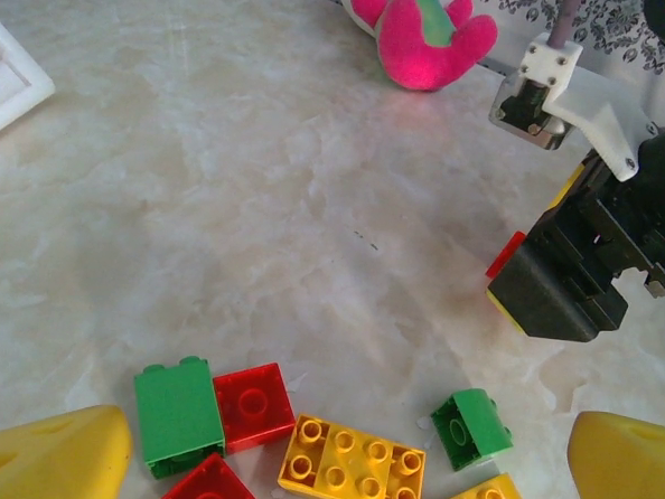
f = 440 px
Q1. Sorting the long yellow eight-stud brick seen at x=355, y=468 and the square red brick seen at x=254, y=404 by pixel x in ascending order, which comes first, the square red brick seen at x=254, y=404 or the long yellow eight-stud brick seen at x=355, y=468?
A. the long yellow eight-stud brick
B. the square red brick
A1. B. the square red brick

Q2. Is a rightward move in the image the correct choice for getting from the square red brick seen at x=254, y=404 to the small green brick seen at x=474, y=429?
A. yes
B. no
A2. A. yes

Q3. Suppose the long yellow eight-stud brick seen at x=355, y=468 is dragged straight away from the small green brick seen at x=474, y=429. Which way does it move in the camera's view, right or left?
A. right
B. left
A3. B. left

